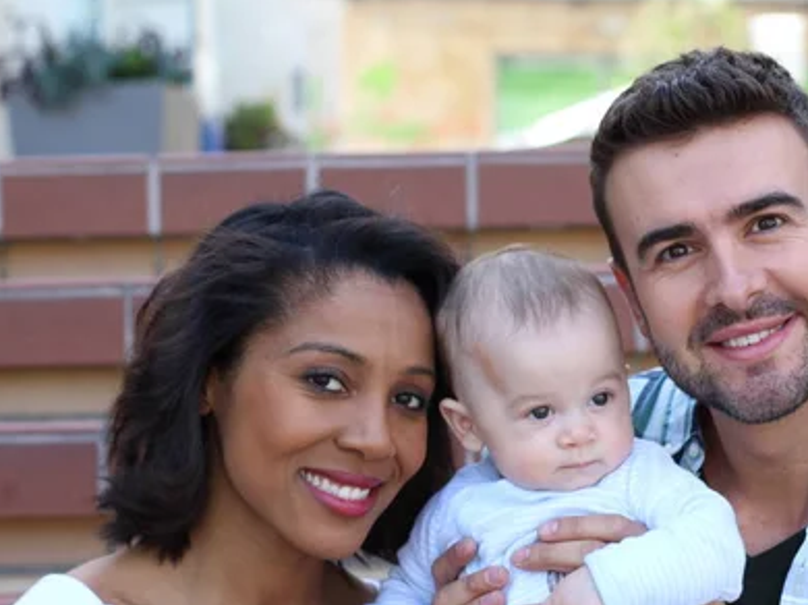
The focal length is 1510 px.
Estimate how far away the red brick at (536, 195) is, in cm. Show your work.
Endpoints: (478, 193), (589, 191)
True span ≈ 30.7 cm
Apparent span = √((589 - 478)² + (193 - 191)²) = 111 px
Distance from the camera = focal length · true span / apparent span = 1510 · 30.7 / 111 = 417.6 cm
